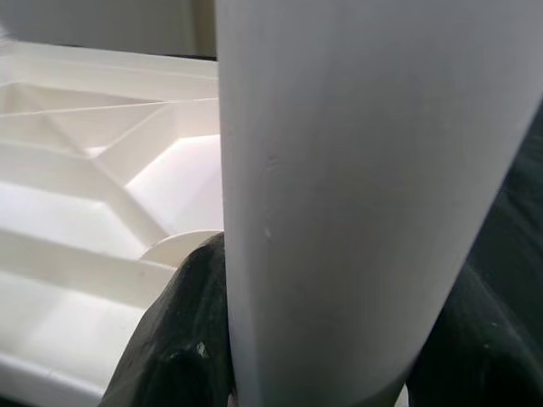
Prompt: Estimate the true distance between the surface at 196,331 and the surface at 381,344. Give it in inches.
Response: around 1.1 in

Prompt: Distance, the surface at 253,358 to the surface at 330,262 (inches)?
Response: around 0.9 in

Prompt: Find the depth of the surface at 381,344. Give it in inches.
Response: around 2.2 in

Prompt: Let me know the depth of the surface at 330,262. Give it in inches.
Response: around 2.0 in

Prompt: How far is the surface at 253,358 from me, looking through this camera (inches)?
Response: around 2.4 in

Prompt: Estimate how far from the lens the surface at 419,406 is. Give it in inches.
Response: around 2.5 in

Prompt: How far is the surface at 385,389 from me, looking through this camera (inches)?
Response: around 2.4 in

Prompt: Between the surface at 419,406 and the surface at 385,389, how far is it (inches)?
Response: around 0.3 in

